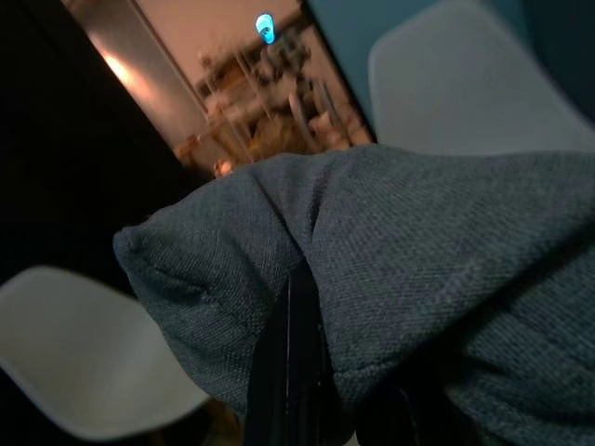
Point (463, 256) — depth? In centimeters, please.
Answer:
It's roughly 6.1 centimeters from the lens.
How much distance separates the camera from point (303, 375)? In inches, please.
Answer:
Approximately 2.5 inches.
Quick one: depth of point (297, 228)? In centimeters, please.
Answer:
Somewhere near 9.9 centimeters.
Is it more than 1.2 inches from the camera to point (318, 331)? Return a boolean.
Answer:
True
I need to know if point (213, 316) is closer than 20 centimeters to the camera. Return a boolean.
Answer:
True
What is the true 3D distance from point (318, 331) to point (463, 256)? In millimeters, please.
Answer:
30 millimeters or so.
